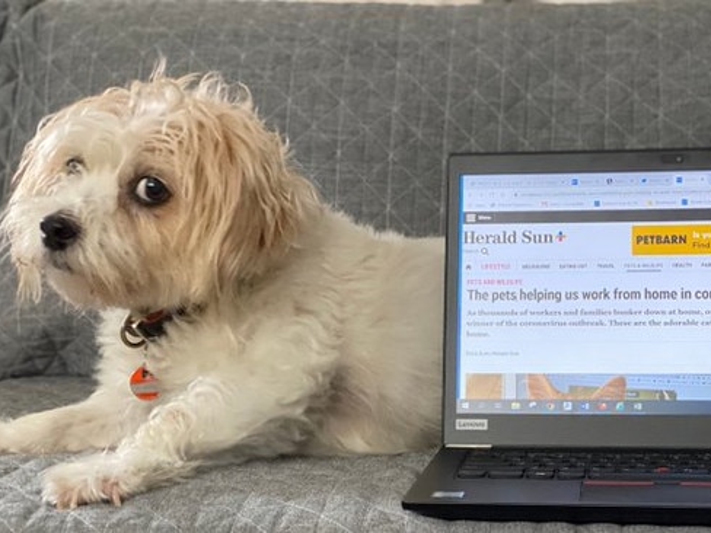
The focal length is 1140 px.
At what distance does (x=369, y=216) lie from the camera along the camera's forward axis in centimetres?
171

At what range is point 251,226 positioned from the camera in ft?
4.06

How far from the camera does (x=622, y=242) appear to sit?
118cm

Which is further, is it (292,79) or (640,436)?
(292,79)

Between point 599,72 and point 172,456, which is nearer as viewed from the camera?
point 172,456

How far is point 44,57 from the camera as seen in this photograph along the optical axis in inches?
73.6

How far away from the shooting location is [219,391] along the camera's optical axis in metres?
1.21

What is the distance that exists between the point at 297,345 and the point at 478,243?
233 mm

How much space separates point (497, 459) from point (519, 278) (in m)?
0.21

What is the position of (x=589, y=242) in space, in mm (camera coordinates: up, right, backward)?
(25, 246, -1190)

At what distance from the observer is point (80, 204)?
1230mm

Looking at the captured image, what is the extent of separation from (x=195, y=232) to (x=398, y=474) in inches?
13.2

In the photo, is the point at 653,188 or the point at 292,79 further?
the point at 292,79

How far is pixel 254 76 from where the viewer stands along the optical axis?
179 centimetres

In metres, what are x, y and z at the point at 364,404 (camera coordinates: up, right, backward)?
(-0.16, 0.01, -1.33)

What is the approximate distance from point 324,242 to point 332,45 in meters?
0.53

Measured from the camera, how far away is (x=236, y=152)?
4.09 feet

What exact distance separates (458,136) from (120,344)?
620 mm

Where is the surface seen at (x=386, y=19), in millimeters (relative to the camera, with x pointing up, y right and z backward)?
(393, 50, -1807)

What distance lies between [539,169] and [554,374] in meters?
0.22

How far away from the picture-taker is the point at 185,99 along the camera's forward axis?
1274 millimetres
